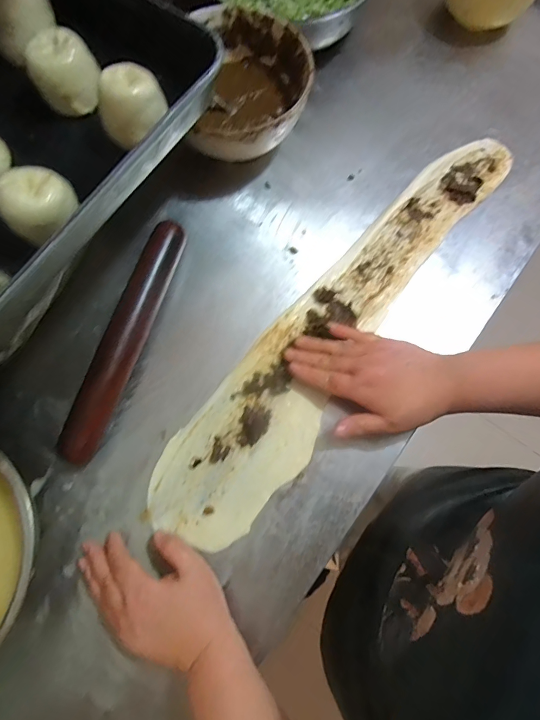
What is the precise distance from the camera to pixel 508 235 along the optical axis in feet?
1.585

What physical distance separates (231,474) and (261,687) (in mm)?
173

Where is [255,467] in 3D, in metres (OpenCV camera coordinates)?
(-0.015, 0.111, 0.414)

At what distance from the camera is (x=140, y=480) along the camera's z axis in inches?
16.41

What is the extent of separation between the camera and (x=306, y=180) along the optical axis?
1.656ft

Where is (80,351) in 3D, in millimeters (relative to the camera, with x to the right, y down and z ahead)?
(-211, -9, 448)

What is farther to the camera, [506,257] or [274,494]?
[506,257]

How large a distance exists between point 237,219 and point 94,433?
0.295 meters

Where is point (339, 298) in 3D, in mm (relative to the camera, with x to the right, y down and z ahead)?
(79, -70, 457)

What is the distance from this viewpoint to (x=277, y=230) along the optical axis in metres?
0.489

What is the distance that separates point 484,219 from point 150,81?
395 millimetres

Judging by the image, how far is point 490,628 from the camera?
200 millimetres

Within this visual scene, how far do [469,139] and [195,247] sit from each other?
38.3 cm

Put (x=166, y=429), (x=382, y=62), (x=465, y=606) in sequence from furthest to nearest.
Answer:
(x=382, y=62) > (x=166, y=429) > (x=465, y=606)

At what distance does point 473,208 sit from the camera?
1.592 feet

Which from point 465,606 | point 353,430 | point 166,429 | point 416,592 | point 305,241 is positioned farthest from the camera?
point 305,241

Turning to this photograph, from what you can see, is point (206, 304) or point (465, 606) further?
point (206, 304)

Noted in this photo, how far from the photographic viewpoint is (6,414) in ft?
1.377

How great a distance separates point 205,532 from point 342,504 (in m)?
0.139

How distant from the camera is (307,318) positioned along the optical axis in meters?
0.450

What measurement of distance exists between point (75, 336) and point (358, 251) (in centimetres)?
33.7

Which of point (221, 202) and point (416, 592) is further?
point (221, 202)

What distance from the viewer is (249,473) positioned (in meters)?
0.413
